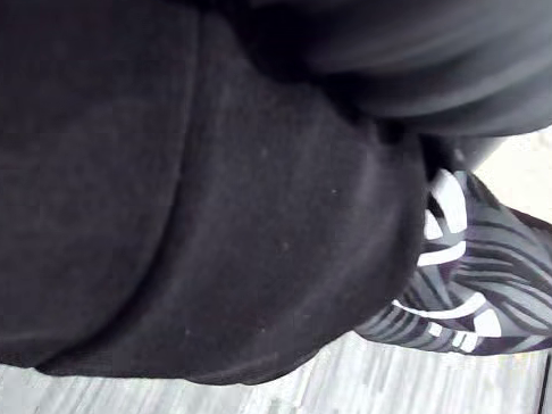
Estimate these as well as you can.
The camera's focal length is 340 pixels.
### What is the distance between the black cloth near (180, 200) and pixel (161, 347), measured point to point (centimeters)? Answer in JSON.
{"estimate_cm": 3.0}

